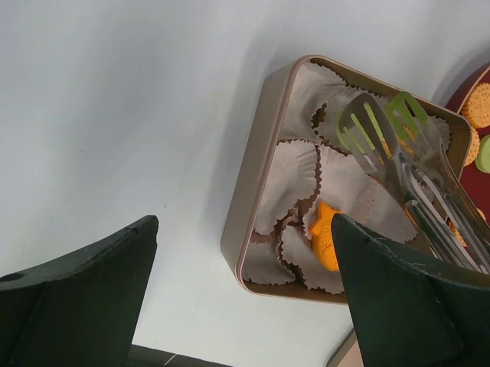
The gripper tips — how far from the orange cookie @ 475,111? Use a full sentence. From the end effector fingertips to the orange cookie @ 475,111 it is 311 millimeters.
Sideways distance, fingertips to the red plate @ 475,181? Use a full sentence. The left-right offset of the red plate @ 475,181 with respect to the end effector is 268 millimeters right.
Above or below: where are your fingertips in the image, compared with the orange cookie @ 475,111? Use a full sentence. In the image, the fingertips are below the orange cookie @ 475,111.
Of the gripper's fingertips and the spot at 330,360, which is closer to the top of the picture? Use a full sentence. The gripper's fingertips are nearer the top of the picture than the spot at 330,360.
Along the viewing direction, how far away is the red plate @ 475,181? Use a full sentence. The red plate @ 475,181 appears at a camera distance of 345 millimeters.
